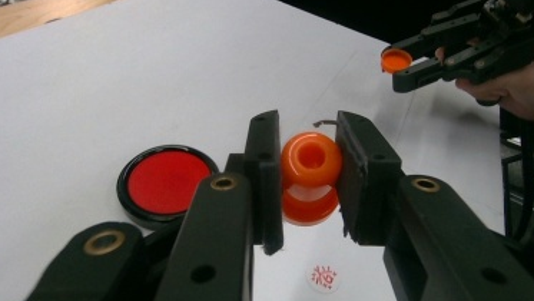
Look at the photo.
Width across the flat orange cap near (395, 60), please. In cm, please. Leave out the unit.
2.6
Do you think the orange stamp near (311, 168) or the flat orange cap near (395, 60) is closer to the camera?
orange stamp
